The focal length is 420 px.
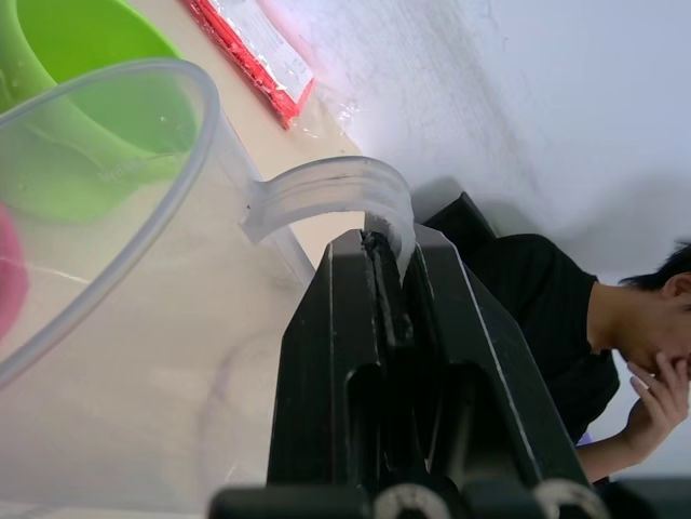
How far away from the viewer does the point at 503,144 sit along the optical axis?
2.688 ft

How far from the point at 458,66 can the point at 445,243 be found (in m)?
0.747

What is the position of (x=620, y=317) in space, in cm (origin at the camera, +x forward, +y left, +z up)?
(81.9, -53.8, -12.0)

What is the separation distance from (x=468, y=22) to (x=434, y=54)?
69mm

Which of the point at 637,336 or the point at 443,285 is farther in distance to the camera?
the point at 637,336

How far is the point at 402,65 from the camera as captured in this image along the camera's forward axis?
0.721 meters

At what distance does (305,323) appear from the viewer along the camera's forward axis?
0.063m

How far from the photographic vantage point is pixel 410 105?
0.771m

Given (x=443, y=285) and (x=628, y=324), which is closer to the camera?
(x=443, y=285)

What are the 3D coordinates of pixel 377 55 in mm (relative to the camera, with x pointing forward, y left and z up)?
(707, -54, 336)

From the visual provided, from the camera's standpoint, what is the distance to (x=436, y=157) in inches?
33.31

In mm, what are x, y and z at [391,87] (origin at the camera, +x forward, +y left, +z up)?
(746, -82, 298)

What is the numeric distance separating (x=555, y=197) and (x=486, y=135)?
216mm

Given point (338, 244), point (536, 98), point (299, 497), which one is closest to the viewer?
point (299, 497)

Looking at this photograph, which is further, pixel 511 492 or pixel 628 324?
pixel 628 324

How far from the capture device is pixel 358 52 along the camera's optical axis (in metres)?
0.703

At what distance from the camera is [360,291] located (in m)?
0.064

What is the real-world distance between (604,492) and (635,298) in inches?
36.24

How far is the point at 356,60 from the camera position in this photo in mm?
712

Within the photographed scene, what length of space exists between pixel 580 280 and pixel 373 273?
0.908 metres

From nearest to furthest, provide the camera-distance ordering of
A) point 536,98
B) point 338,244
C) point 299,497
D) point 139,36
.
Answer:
1. point 299,497
2. point 338,244
3. point 139,36
4. point 536,98

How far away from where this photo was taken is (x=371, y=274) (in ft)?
0.226

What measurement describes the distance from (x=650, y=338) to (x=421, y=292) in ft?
3.029
